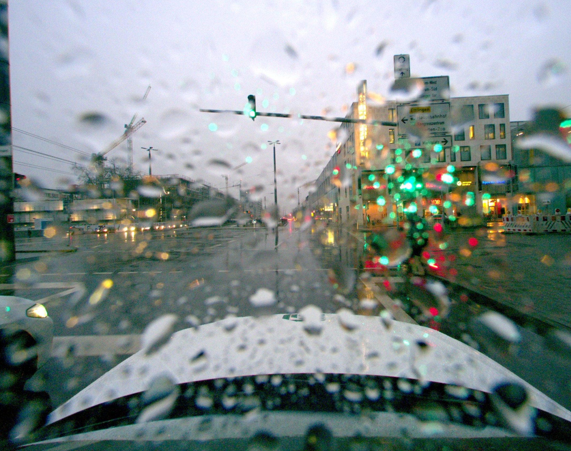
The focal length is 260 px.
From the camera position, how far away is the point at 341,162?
55.8 metres

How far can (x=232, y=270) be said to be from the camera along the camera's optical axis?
308 inches

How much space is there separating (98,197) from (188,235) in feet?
191

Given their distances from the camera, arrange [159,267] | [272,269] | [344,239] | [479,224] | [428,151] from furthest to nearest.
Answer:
[344,239] → [479,224] → [428,151] → [159,267] → [272,269]

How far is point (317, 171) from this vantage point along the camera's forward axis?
55095 mm

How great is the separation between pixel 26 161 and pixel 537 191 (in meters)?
26.2

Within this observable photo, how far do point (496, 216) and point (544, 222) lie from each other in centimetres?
3685

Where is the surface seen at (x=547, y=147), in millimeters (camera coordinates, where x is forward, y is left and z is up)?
(43706, -47304, 13820)

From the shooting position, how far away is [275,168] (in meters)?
45.3

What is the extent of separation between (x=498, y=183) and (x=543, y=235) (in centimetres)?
4175

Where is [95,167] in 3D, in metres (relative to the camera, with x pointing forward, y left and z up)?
(81.41, 56.88, 17.27)

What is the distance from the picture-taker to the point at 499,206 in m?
44.6

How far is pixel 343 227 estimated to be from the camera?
2180 inches

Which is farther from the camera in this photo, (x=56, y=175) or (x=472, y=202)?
(x=472, y=202)

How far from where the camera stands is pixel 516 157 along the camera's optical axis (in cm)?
4410

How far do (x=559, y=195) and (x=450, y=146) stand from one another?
37.9 feet

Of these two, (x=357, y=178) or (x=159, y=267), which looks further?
(x=357, y=178)

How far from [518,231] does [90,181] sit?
91.7 m

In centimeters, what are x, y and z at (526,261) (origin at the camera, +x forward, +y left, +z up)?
(690, -670, -100)

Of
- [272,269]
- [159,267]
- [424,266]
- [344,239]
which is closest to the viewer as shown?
[424,266]

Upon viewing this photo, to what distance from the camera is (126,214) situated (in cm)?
7237

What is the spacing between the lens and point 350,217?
163 ft

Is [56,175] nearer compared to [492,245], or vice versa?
[492,245]
